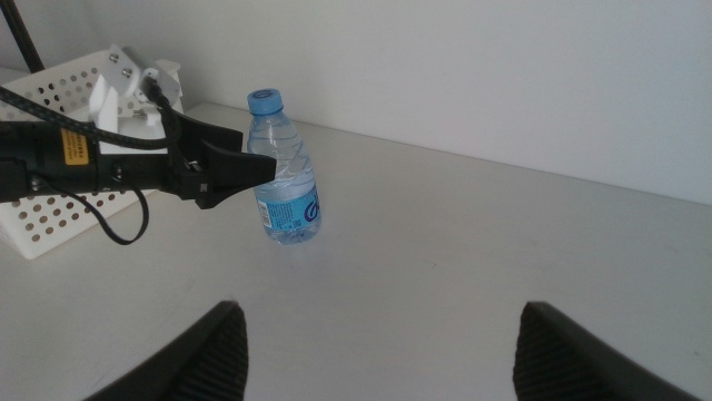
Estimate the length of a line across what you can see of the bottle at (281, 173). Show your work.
True size ~ 16.4 cm
Edges: (265, 90), (295, 241)
Size in the image = sqrt((295 - 265)**2 + (241 - 90)**2) = 154 px
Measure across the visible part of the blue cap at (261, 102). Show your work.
True size ~ 3.1 cm
Edges: (248, 105), (281, 98)
Size in the image = sqrt((281 - 248)**2 + (105 - 98)**2) = 34 px
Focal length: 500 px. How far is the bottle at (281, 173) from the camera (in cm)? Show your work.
Depth = focal length * true size / size in the image = 500 * 16.4 / 154 = 53.2 cm
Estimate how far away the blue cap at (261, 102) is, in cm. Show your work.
Depth = focal length * true size / size in the image = 500 * 3.1 / 34 = 45.6 cm
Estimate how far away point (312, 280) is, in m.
0.50
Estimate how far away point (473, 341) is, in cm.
41.6
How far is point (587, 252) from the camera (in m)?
0.49
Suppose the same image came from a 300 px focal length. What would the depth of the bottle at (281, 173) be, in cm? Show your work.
Depth = focal length * true size / size in the image = 300 * 16.4 / 154 = 31.9 cm
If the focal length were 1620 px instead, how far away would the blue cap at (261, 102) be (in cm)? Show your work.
Depth = focal length * true size / size in the image = 1620 * 3.1 / 34 = 147.7 cm
